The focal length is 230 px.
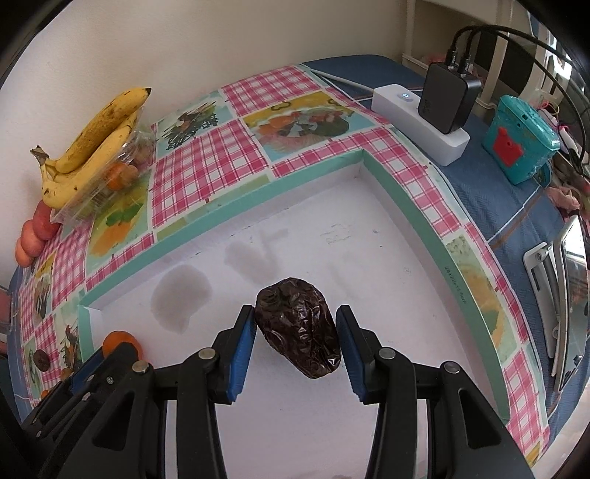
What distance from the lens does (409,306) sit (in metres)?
0.135

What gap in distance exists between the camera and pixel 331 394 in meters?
0.121

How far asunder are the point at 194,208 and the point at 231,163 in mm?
56

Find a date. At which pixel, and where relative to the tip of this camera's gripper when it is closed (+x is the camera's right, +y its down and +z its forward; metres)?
(299, 326), offset (0.002, -0.002, -0.026)

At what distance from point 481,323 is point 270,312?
12.6 centimetres

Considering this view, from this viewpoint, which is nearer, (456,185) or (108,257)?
(456,185)

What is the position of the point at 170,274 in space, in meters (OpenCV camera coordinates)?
(-0.102, 0.018, 0.167)

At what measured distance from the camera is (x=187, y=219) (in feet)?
0.597

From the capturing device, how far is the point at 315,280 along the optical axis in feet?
0.492

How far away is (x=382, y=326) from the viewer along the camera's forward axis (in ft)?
0.436

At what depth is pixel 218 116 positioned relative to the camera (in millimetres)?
254

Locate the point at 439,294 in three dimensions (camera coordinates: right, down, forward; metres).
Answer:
(0.101, 0.029, 0.132)

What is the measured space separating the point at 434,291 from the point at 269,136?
20.5cm

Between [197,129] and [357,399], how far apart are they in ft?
1.101

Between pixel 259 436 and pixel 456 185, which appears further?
pixel 456 185

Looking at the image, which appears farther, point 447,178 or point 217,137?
point 217,137

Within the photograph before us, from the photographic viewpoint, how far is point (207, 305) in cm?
15.3

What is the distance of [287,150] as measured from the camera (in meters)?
0.192
